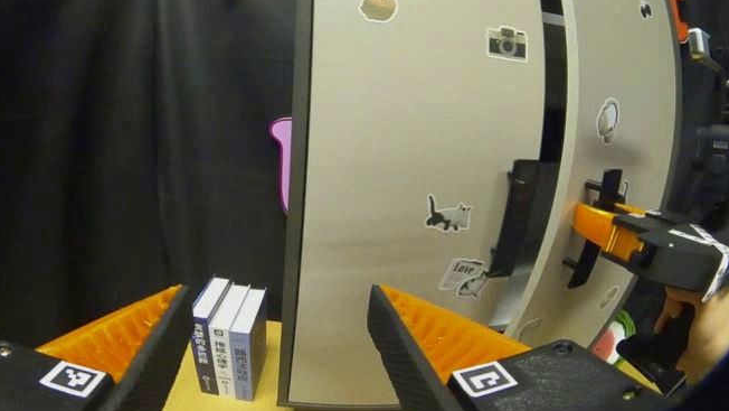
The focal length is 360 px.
From the lens, the shoe cabinet @ (417, 175) is about 35.6cm away.
Pixel (185, 274) sits 87.4cm from the camera.
Pixel (167, 85) is at a depth of 70.0cm.
